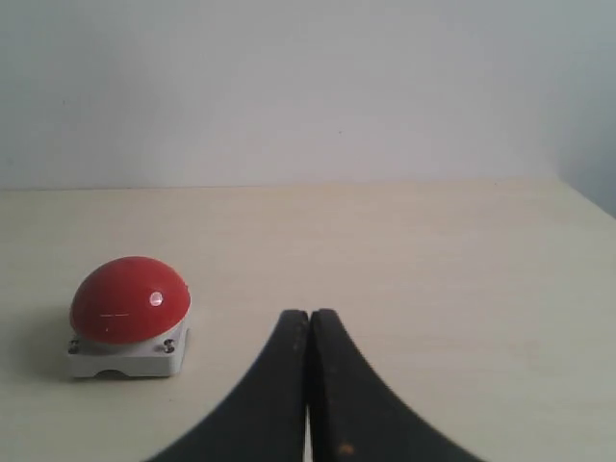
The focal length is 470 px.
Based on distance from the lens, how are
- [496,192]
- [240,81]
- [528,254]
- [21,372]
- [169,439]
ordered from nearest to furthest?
[169,439], [21,372], [528,254], [240,81], [496,192]

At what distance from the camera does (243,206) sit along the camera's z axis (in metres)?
0.651

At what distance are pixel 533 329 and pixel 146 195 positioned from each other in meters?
0.512

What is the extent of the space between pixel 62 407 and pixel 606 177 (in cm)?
78.0

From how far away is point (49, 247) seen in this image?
0.548 m

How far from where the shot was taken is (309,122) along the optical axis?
0.666 metres

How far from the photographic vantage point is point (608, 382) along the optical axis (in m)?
0.384

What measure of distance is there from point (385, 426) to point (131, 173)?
2.219 feet

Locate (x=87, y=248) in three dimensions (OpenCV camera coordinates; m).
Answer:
(-0.251, 0.043, 0.548)

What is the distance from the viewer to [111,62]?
608 mm

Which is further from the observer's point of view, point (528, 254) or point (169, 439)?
point (528, 254)

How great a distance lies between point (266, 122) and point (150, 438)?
437 mm

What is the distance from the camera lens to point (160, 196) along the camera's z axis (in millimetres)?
673

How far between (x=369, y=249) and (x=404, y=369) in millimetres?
184

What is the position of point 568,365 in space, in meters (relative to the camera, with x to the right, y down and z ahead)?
(0.218, 0.128, 0.400)

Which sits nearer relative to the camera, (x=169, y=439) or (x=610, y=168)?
(x=169, y=439)

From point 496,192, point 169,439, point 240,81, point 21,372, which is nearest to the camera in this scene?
point 169,439

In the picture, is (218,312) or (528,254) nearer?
(218,312)

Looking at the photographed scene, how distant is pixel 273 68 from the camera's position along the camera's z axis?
0.625 metres

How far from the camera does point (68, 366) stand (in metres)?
0.369

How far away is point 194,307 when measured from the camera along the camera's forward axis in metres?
0.457

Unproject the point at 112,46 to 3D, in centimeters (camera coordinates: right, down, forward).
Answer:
(-24.3, -20.6, 59.9)

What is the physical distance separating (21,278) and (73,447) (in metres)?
0.235
